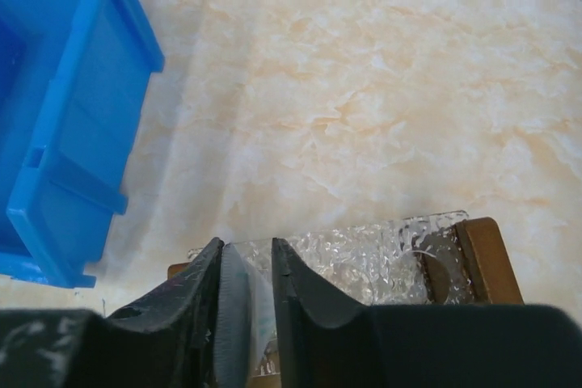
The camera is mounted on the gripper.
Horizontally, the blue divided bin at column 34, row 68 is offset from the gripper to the left.
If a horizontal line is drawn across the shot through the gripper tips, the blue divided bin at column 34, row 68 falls above it.
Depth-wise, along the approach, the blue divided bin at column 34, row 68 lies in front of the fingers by 223 mm.
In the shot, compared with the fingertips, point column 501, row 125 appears higher.
